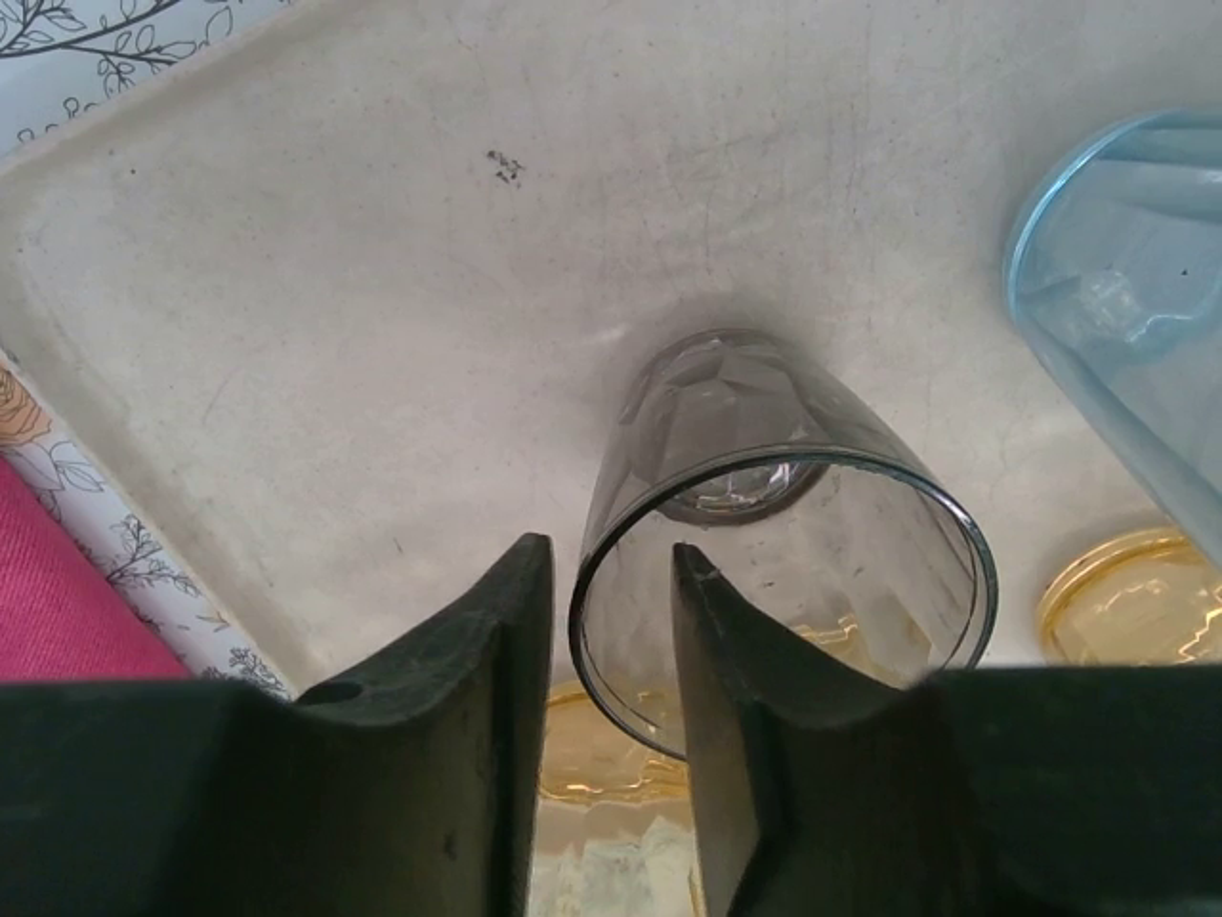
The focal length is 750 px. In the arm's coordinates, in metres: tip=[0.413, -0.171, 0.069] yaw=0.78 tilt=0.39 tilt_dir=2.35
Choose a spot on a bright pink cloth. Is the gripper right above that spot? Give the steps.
Bright pink cloth: at (65, 625)
Where the gripper would land: (609, 554)
Error right in the image ≈ -0.155 m
Error up in the image ≈ -0.051 m
Image right, in the arm's axes = (cos(yaw), sin(yaw)) = (cos(0.78), sin(0.78)) = (0.711, 0.703)
Image up, in the arm's axes = (-sin(yaw), cos(yaw)) = (-0.703, 0.711)
Move = error right × image right + error up × image up = -0.155 × (0.711, 0.703) + (-0.051) × (-0.703, 0.711) = (-0.074, -0.145) m
New position = tip + move = (0.413, -0.171) + (-0.074, -0.145) = (0.339, -0.316) m
Length of the move = √((-0.074)² + (-0.145)²) = 0.163 m
Lined up (within 0.02 m)? 0.163 ≥ 0.02, so no
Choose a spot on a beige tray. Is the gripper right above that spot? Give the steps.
Beige tray: at (346, 348)
Where the gripper would land: (609, 554)
Error right in the image ≈ -0.067 m
Error up in the image ≈ 0.024 m
Image right, in the arm's axes = (cos(yaw), sin(yaw)) = (cos(0.78), sin(0.78)) = (0.711, 0.703)
Image up, in the arm's axes = (-sin(yaw), cos(yaw)) = (-0.703, 0.711)
Move = error right × image right + error up × image up = -0.067 × (0.711, 0.703) + 0.024 × (-0.703, 0.711) = (-0.065, -0.030) m
New position = tip + move = (0.413, -0.171) + (-0.065, -0.030) = (0.348, -0.201) m
Length of the move = √((-0.065)² + (-0.030)²) = 0.072 m
Lined up (within 0.02 m)? 0.072 ≥ 0.02, so no
